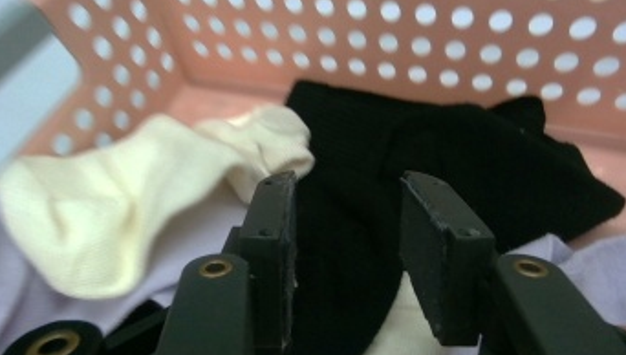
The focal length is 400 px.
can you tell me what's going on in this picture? a dark gripper with two jaws is reaching into a peach-coloured plastic basket. inside are some soft fabric items, including a black one between and behind the jaws, cream ones and pale lilac cloth.
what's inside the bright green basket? the basket is actually peach or pinkish orange, with fabric items in it
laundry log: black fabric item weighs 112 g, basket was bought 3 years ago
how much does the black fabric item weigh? the log says it weighs 112 g.
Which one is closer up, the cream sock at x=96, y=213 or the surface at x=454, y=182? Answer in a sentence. Comparing the cream sock at x=96, y=213 with the surface at x=454, y=182, the nearer to the camera is the cream sock at x=96, y=213.
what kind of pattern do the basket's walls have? rows of round holes
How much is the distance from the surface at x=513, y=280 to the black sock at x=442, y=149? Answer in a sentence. The segment joining the surface at x=513, y=280 and the black sock at x=442, y=149 has a length of 11.8 cm.
